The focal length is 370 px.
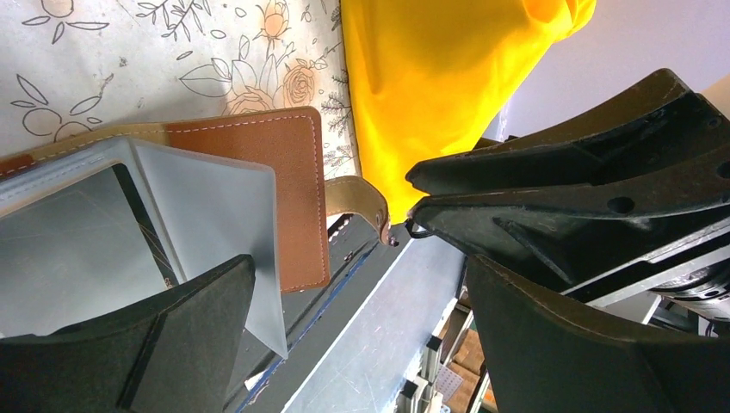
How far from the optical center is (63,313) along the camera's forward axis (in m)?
0.14

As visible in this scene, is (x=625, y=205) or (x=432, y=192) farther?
(x=432, y=192)

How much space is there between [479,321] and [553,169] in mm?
85

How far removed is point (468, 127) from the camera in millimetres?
258

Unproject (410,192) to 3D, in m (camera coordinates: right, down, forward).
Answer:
(0.036, -0.015, 0.309)

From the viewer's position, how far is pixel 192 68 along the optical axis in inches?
6.05

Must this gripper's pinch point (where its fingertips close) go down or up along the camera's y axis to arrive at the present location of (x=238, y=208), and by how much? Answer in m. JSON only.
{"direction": "up", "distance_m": 0.019}

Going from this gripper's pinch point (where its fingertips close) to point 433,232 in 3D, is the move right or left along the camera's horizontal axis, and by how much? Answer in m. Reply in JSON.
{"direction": "right", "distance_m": 0.032}

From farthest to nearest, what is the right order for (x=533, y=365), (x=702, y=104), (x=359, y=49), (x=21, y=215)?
(x=359, y=49), (x=702, y=104), (x=21, y=215), (x=533, y=365)

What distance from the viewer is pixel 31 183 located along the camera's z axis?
4.71 inches

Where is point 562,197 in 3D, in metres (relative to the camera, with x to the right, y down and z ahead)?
(0.078, -0.005, 0.146)

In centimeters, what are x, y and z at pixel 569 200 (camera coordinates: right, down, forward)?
(8.0, -0.4, 14.5)

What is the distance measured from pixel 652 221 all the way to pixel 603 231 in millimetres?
18

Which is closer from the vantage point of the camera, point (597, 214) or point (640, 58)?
point (597, 214)

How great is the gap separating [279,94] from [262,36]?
1.20 inches

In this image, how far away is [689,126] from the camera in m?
0.15

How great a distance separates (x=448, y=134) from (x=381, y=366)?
0.39m

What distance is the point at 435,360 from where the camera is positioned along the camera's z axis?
77.6cm

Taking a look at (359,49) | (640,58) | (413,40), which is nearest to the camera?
(413,40)

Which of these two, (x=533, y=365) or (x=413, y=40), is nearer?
(x=533, y=365)

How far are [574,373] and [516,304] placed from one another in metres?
0.03

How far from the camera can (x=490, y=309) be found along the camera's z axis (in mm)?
121

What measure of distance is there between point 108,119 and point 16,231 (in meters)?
0.05

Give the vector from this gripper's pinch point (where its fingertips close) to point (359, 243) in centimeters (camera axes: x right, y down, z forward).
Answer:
(-0.5, 1.2, 19.2)

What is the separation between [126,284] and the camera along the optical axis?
0.16 m

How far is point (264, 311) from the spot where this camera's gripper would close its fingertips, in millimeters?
47

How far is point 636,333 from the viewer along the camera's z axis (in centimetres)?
6.6
